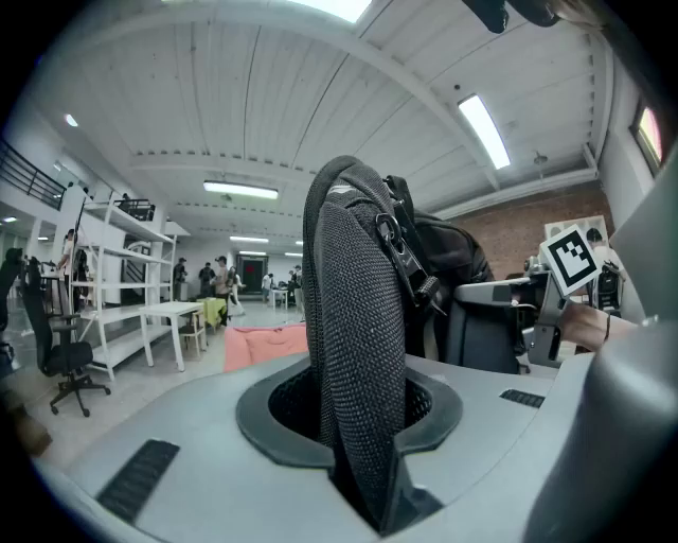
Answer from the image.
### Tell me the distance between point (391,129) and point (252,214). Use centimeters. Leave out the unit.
385.4

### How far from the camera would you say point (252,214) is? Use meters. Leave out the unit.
3.893

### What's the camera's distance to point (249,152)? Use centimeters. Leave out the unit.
179.0

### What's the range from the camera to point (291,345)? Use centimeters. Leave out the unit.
91.6

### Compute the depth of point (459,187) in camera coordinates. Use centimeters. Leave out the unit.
256.8

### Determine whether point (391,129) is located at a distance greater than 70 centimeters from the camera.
Yep

